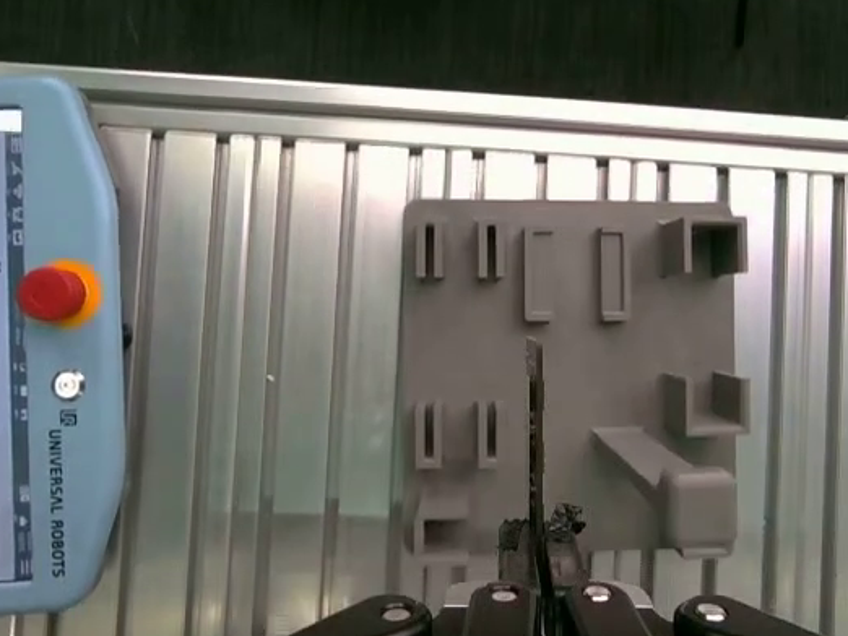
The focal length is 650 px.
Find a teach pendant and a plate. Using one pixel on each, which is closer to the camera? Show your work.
Teach pendant: at (34, 369), depth ≈ 34.7 cm
Plate: at (571, 369), depth ≈ 39.8 cm
Comparison: 34.7 < 39.8
Answer: teach pendant
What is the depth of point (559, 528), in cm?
14.9
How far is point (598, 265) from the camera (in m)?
0.401
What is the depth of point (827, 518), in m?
0.413
